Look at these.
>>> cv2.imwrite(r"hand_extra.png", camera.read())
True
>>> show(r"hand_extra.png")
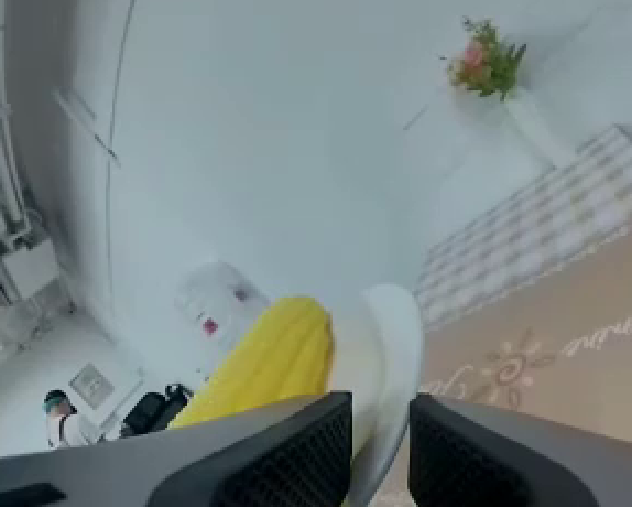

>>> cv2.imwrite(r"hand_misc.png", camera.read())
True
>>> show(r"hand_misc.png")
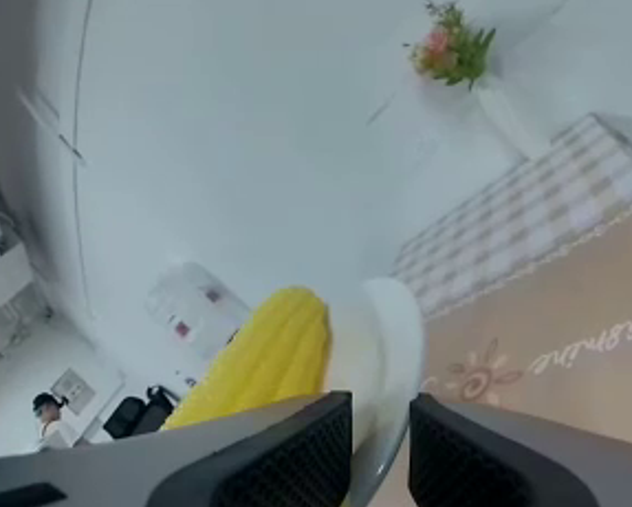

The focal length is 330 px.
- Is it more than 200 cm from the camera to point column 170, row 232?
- Nope.
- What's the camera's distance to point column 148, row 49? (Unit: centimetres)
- Around 97.9 cm.
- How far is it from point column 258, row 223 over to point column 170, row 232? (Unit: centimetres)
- My estimate is 59.7 cm.
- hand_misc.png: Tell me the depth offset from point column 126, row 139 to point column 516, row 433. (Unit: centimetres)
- Something like -126.6 cm.
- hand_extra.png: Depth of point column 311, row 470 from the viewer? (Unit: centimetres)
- Somewhere near 7.3 cm.
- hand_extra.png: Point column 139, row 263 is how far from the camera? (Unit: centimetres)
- 237.0 cm, roughly.
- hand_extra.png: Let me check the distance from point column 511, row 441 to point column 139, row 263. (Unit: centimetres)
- Roughly 266.2 cm.
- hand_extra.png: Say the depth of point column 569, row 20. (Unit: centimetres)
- Roughly 45.4 cm from the viewpoint.
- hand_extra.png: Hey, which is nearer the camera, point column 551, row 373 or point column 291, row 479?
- Pretty sure it's point column 291, row 479.
